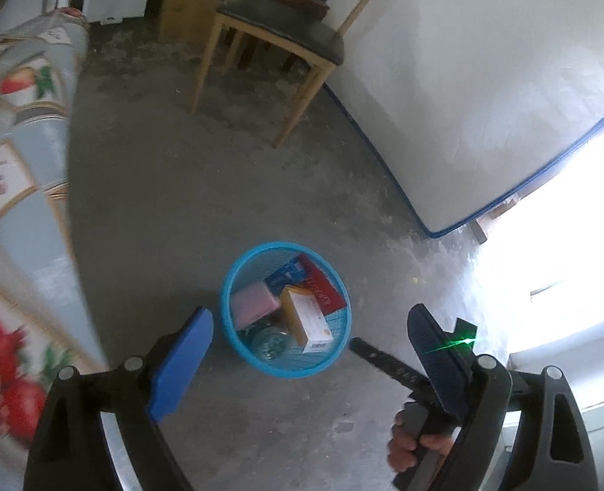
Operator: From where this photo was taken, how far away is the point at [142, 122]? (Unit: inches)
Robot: Its depth is about 27.6 in.
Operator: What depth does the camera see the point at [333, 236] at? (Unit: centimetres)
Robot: That's 87.5 cm.
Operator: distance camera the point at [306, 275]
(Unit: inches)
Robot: Close to 20.9 in.
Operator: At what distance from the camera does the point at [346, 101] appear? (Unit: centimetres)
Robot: Depth: 124.5 cm.
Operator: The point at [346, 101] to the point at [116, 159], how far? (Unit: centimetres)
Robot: 111.9 cm
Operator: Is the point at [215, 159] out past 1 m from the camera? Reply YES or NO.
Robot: NO
